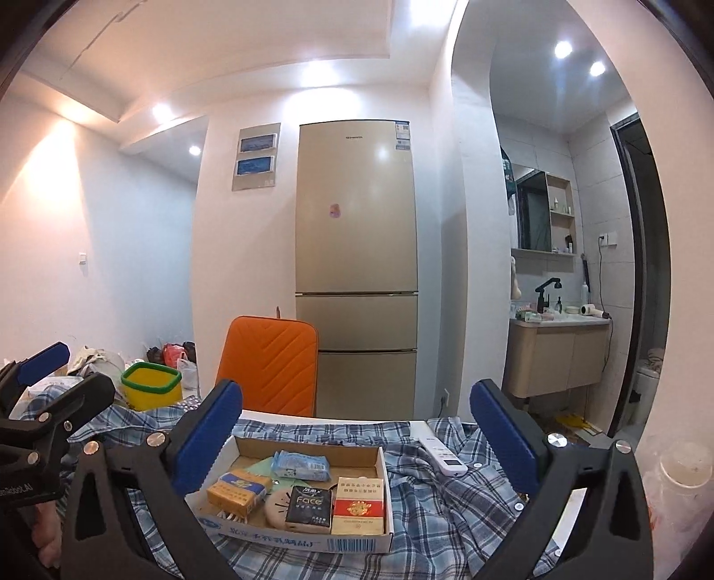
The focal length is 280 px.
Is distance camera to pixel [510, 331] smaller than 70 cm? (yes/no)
no
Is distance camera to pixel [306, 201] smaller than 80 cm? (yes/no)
no
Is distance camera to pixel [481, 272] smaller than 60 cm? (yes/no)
no
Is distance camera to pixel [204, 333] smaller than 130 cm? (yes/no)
no
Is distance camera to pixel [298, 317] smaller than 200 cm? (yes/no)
yes
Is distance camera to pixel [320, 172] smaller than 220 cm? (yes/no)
yes
